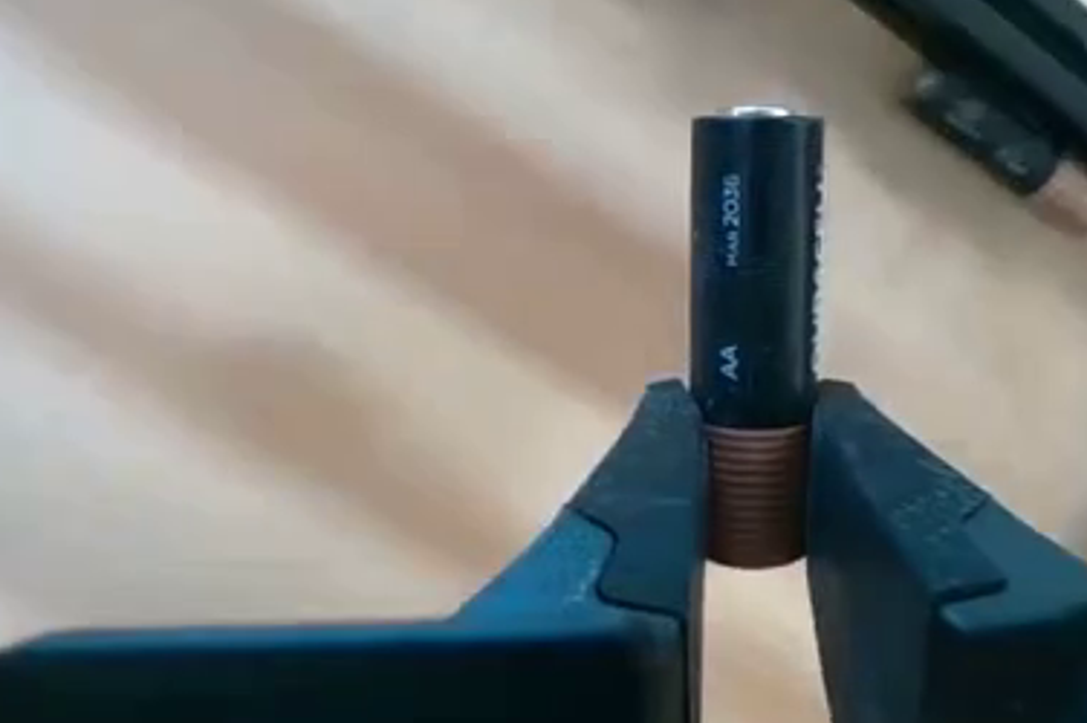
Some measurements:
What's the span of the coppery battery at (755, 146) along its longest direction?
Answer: Around 46 mm
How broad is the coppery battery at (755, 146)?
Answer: Around 13 mm
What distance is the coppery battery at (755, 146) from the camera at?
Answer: Around 93 mm
